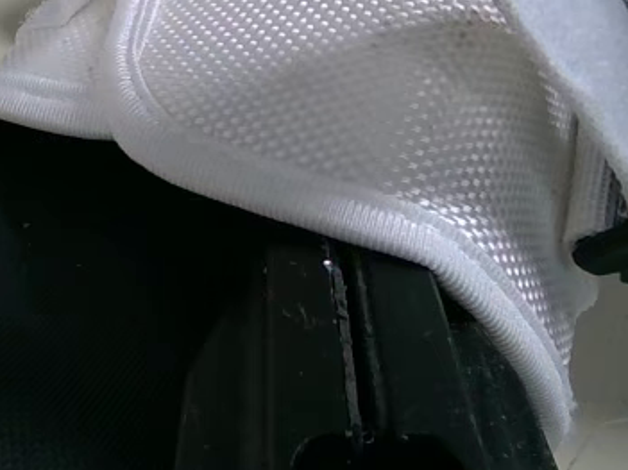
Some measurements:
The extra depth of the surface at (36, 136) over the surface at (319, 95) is 2.9 centimeters.
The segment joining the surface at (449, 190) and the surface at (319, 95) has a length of 1.8 centimeters.
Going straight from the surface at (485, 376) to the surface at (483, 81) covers 3.4 centimeters.
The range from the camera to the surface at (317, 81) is 8.0 centimeters.
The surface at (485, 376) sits 6.9 centimeters from the camera.
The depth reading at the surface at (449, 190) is 7.8 centimeters.
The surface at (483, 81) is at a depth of 8.3 centimeters.
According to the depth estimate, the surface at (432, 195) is 7.7 centimeters from the camera.
